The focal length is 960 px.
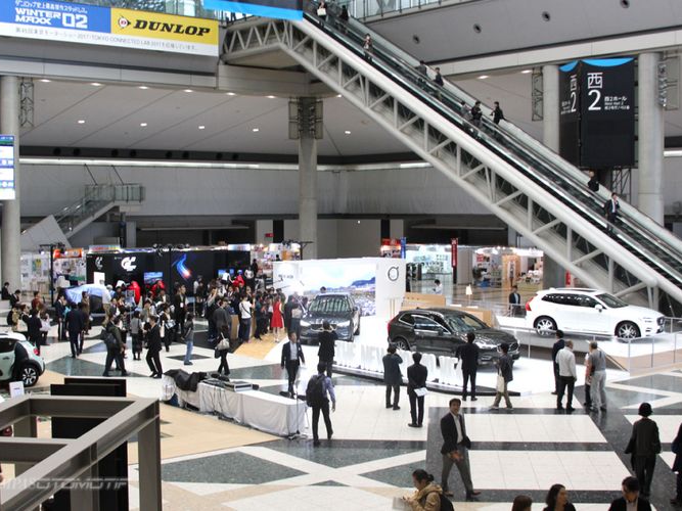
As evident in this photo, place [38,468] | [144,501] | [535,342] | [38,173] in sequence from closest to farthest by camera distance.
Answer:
[38,468] → [144,501] → [535,342] → [38,173]

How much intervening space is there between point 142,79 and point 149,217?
53.3 feet

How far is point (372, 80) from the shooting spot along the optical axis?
99.2 feet

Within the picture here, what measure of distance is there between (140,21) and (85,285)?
976cm

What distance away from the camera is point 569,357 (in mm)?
16387

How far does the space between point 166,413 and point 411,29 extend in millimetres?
20746

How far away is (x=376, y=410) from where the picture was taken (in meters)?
17.0

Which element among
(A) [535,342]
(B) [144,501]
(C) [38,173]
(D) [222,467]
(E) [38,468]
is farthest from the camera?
(C) [38,173]

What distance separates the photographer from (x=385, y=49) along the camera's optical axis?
3357 cm

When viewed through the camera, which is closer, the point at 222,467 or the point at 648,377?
the point at 222,467

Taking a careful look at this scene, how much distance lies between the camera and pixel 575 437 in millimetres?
14729

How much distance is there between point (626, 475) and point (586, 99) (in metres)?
18.7

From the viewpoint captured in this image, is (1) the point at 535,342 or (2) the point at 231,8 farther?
(2) the point at 231,8

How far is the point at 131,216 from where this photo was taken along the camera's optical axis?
49582 millimetres

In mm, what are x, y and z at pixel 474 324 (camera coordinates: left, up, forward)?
(-3032, -1563, 21662)

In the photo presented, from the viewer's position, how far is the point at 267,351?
24.1 m

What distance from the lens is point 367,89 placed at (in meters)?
31.1

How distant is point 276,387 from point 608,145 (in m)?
15.2

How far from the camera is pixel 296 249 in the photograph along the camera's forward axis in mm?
40050

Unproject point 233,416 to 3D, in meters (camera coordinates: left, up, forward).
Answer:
(1.84, -2.75, 16.33)

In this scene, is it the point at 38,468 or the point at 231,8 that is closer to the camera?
the point at 38,468

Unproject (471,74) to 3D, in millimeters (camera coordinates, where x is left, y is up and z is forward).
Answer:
(-4570, 6338, 33408)

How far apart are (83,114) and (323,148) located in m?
16.4
